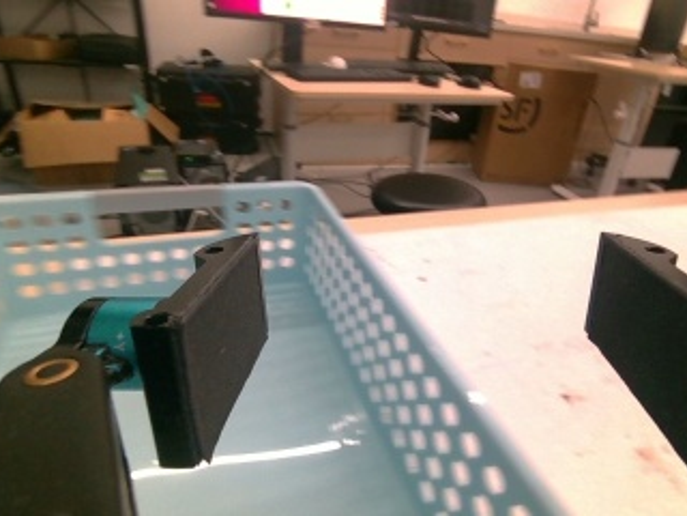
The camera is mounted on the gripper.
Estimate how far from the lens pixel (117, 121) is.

~2.156 meters

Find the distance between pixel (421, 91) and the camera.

~1.519 meters

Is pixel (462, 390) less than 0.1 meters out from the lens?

Nope

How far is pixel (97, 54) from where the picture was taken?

~2.526 meters

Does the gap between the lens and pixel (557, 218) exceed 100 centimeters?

Nope

